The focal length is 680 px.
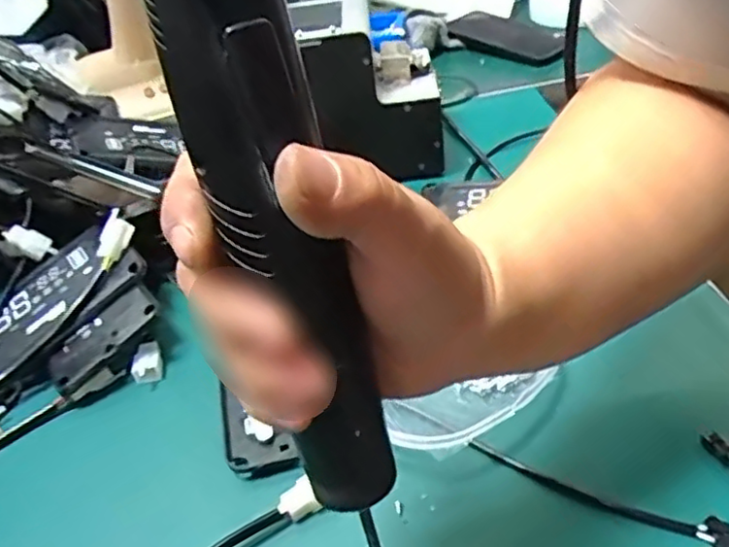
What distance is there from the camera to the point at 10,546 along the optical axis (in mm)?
427

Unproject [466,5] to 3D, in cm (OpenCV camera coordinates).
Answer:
(27.3, -71.8, 180.6)

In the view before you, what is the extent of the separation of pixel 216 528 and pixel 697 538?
0.293 meters

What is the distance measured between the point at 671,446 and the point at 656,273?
157mm

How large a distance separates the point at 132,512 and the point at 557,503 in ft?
0.886

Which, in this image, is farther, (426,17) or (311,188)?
(426,17)

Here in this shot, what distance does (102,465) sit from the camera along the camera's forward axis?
1.482 feet

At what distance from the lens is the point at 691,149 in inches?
11.29

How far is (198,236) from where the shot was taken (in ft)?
0.648

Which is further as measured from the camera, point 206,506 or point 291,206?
point 206,506

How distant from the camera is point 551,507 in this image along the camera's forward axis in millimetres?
367

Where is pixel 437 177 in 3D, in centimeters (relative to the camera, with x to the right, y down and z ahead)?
(6.9, -9.2, 64.4)

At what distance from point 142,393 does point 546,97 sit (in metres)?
0.561

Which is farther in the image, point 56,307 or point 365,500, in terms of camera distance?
point 56,307

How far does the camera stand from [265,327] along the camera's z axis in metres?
0.201

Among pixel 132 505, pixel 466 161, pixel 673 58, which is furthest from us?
pixel 466 161

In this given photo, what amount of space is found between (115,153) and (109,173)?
4.2 cm

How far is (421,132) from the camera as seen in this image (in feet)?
2.013

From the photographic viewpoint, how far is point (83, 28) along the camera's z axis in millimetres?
995

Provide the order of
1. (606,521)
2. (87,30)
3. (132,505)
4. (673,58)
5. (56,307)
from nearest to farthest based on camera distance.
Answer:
(673,58) → (606,521) → (132,505) → (56,307) → (87,30)

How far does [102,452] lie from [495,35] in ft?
2.408

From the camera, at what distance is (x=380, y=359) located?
245 mm

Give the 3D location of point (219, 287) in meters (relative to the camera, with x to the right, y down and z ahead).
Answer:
(-0.041, 0.004, 0.192)
